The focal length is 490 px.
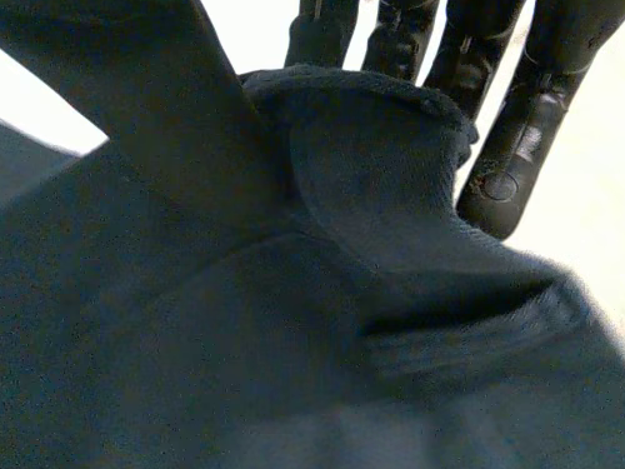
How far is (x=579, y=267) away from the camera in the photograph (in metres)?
0.68

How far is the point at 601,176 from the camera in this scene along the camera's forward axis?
2.296 ft

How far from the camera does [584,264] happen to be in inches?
26.52

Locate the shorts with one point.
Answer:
(365, 173)

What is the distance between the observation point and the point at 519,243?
752 millimetres

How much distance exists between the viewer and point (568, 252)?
694 millimetres

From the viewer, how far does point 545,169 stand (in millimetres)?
765

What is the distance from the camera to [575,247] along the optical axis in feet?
2.26
